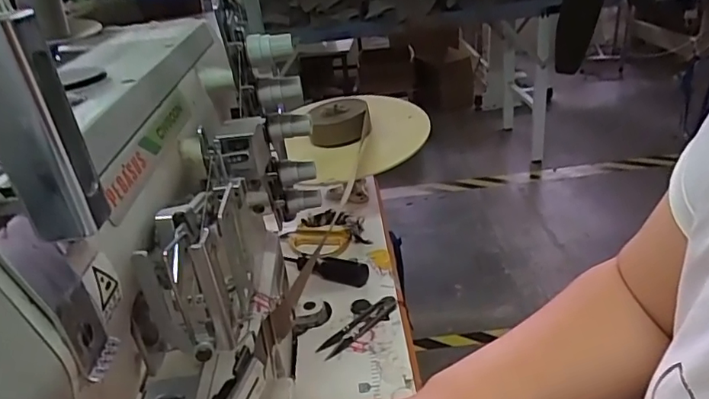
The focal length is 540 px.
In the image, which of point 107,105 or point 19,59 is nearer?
point 19,59

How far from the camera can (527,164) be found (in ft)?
8.487

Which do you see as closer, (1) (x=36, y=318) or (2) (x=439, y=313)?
(1) (x=36, y=318)

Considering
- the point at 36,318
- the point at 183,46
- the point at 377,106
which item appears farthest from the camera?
the point at 377,106

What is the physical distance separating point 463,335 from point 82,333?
1495mm

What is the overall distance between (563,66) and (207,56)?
2328 mm

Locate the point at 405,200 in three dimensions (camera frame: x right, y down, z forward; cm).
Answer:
(21.0, 0.5, 222.7)

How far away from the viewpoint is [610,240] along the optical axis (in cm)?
185.1

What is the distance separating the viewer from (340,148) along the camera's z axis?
725mm

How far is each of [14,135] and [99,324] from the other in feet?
0.256

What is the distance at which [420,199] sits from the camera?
7.296 ft

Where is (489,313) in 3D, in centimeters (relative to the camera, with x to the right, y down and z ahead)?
(41.1, 34.8, 164.5)

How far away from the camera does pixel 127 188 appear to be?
23.8 cm

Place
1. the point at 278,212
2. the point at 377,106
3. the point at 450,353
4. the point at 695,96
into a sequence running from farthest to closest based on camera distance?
the point at 695,96 > the point at 450,353 > the point at 377,106 > the point at 278,212

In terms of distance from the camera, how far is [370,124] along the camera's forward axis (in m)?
0.749

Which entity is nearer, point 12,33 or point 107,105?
point 12,33

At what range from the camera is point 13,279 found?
6.24 inches

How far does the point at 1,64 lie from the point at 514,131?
9.017ft

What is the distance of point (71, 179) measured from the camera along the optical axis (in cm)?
15.0

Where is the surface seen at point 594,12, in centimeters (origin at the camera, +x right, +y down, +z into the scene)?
(106.7, -83.2, 239.8)

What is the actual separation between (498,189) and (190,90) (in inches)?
83.20

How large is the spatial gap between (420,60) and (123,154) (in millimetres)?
2441

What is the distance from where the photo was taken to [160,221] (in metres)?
0.243
